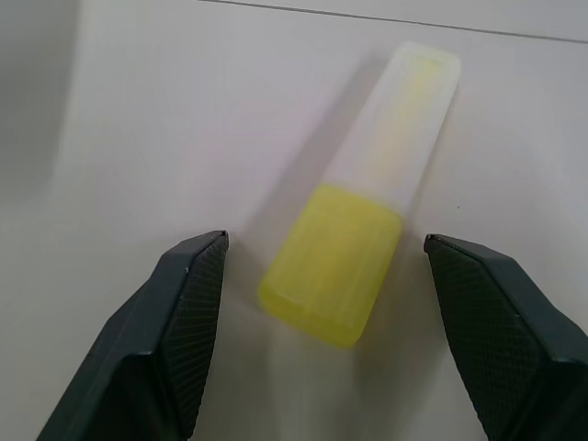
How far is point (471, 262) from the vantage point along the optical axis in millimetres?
76

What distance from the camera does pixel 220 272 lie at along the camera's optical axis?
8.4 cm

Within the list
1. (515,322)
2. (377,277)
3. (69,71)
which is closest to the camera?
(515,322)

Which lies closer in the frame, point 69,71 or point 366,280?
point 366,280

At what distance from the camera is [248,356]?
0.286 ft

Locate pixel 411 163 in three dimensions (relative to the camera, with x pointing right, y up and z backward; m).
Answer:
(0.034, 0.016, -0.102)

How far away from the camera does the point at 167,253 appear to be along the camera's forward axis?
7.5 cm

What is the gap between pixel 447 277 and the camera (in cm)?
8.4

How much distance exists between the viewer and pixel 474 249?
0.267 ft

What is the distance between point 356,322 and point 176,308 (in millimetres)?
39

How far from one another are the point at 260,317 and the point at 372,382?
3.1cm

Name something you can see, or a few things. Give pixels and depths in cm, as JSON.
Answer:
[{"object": "yellow highlighter", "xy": [367, 248], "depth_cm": 8.7}]

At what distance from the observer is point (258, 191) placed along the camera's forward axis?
110 mm

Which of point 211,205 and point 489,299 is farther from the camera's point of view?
point 211,205

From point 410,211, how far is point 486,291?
0.044 m

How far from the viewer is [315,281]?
8.2 cm

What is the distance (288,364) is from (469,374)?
4.0 centimetres

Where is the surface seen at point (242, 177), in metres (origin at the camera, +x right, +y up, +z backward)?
(-0.014, 0.013, -0.111)
